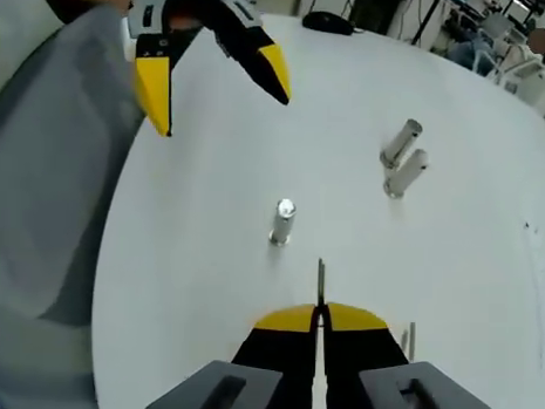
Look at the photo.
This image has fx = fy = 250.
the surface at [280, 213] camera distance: 16.3 cm
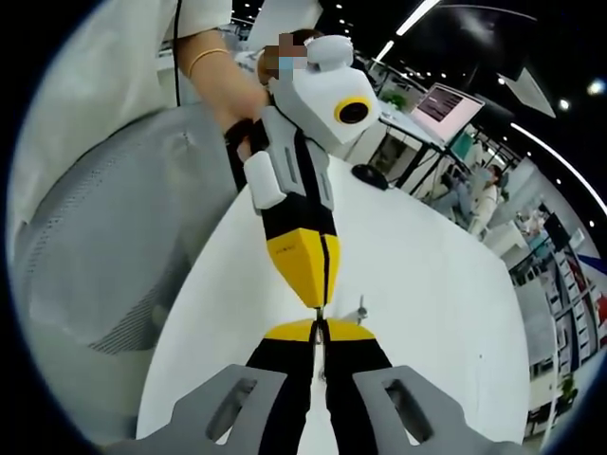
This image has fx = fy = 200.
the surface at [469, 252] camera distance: 52.5 cm
